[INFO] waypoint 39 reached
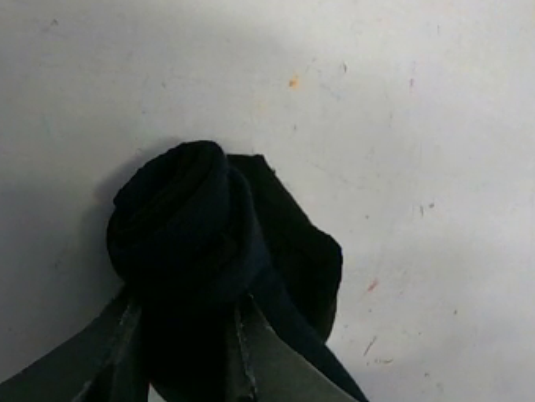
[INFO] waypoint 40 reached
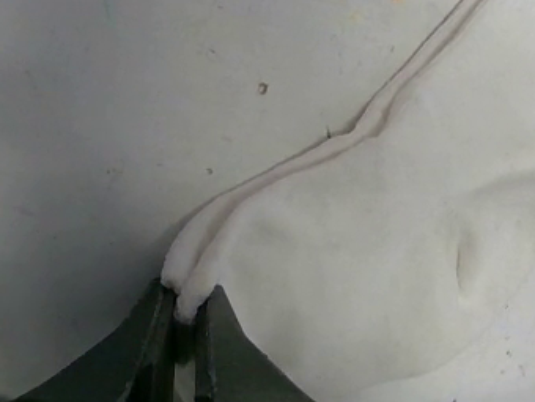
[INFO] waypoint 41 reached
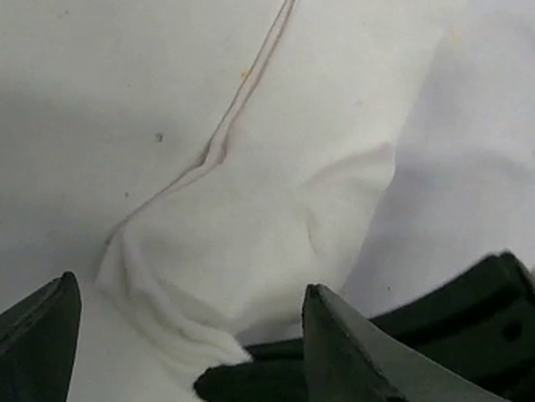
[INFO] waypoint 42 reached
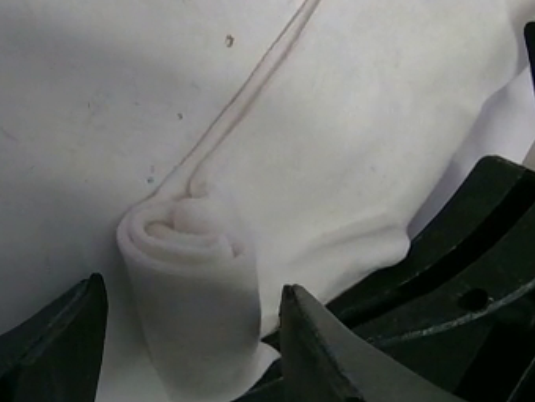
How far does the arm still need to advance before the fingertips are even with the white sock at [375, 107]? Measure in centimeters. The white sock at [375, 107]: 7.4 cm.
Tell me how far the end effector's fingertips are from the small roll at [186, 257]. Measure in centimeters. Around 1.0 cm, I'd say.
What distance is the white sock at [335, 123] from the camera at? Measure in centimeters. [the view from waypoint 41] About 27.3 cm.
